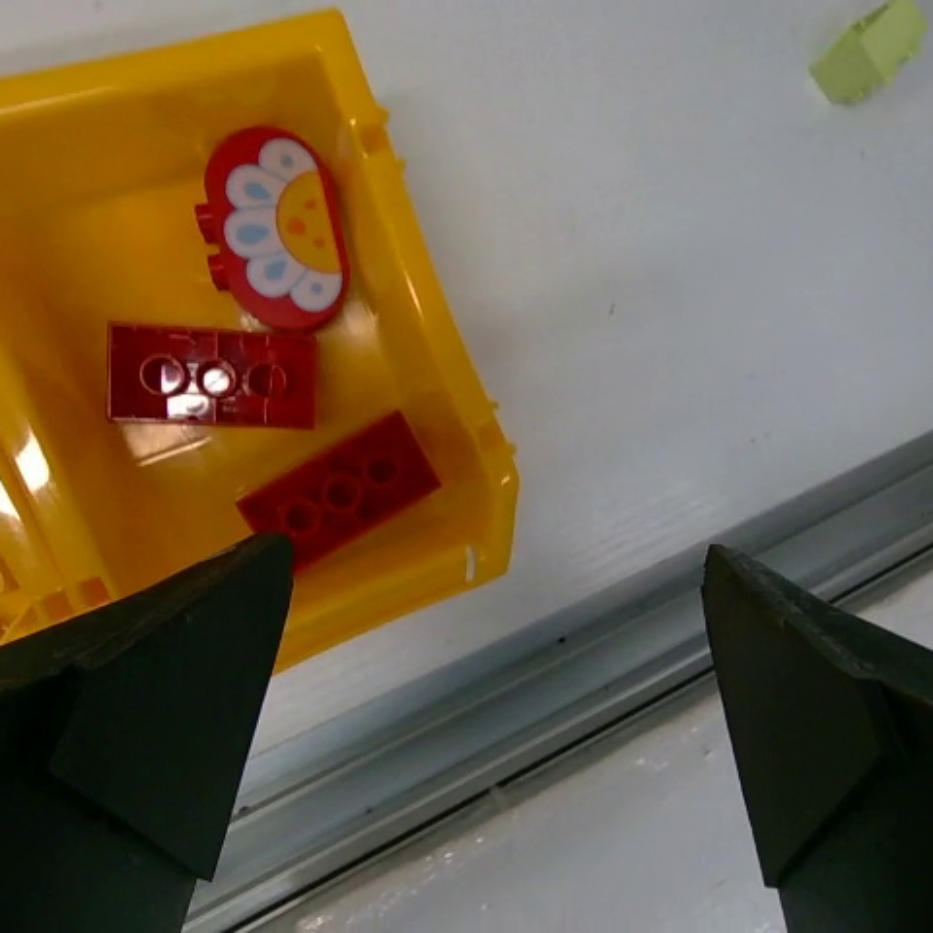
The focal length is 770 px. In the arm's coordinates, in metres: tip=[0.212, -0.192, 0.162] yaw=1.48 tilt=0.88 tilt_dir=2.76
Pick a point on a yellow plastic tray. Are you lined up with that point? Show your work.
Yellow plastic tray: pixel (53, 183)
Going straight down, the gripper lands at: (387, 503)
Error right in the image ~ -0.098 m
Error up in the image ~ 0.096 m
Image right, in the arm's axes = (cos(yaw), sin(yaw)) = (cos(1.48), sin(1.48)) = (0.091, 0.996)
Image up, in the arm's axes = (-sin(yaw), cos(yaw)) = (-0.996, 0.091)
Move = error right * image right + error up * image up = -0.098 * (0.091, 0.996) + 0.096 * (-0.996, 0.091) = (-0.105, -0.089) m
Goal = tip + move = (0.212, -0.192) + (-0.105, -0.089) = (0.107, -0.281) m
Distance to move = sqrt((-0.105)**2 + (-0.089)**2) = 0.138 m
Lined up (within 0.02 m)? 0.138 >= 0.02, so no
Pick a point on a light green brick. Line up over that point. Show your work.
Light green brick: pixel (862, 63)
Going straight down, the gripper lands at: (387, 503)
Error right in the image ~ 0.193 m
Error up in the image ~ 0.181 m
Image right, in the arm's axes = (cos(yaw), sin(yaw)) = (cos(1.48), sin(1.48)) = (0.091, 0.996)
Image up, in the arm's axes = (-sin(yaw), cos(yaw)) = (-0.996, 0.091)
Move = error right * image right + error up * image up = 0.193 * (0.091, 0.996) + 0.181 * (-0.996, 0.091) = (-0.163, 0.209) m
Goal = tip + move = (0.212, -0.192) + (-0.163, 0.209) = (0.049, 0.017) m
Distance to move = sqrt((-0.163)**2 + 0.209**2) = 0.265 m
Lined up already (within 0.02 m)? 0.265 >= 0.02, so no
